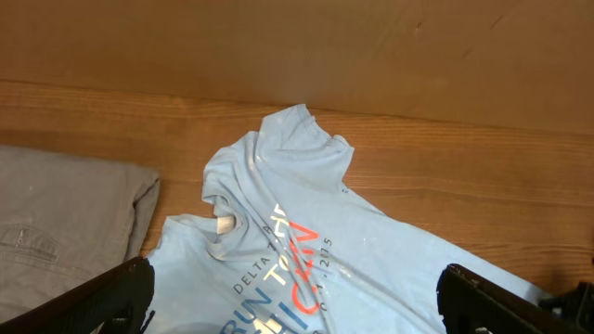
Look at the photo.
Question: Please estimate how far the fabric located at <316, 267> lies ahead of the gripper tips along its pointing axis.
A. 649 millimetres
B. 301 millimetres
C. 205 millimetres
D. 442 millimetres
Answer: B.

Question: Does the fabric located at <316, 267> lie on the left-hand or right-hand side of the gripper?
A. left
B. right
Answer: B.

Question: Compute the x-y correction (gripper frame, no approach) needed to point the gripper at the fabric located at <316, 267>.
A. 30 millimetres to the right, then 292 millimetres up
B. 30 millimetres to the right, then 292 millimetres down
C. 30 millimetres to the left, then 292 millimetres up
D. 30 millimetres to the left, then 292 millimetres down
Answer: B.

